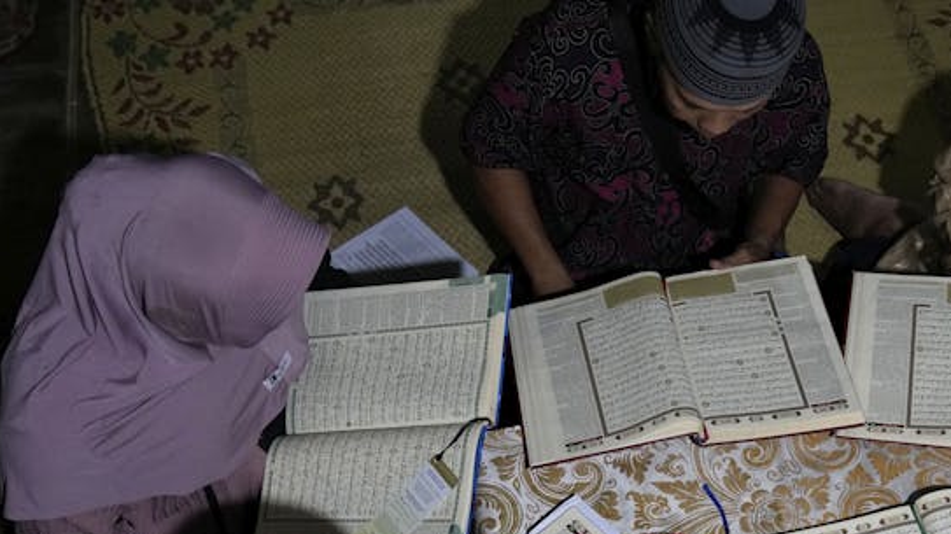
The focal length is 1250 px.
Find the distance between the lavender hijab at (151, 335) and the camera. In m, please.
Around 1.44 m

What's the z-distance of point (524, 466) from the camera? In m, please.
Around 1.51 m

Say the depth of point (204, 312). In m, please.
Around 1.40 m

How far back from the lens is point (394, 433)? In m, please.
Around 1.52 m

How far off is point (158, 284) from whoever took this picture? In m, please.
Around 1.36 m

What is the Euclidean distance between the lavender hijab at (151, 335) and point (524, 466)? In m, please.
Around 0.46 m

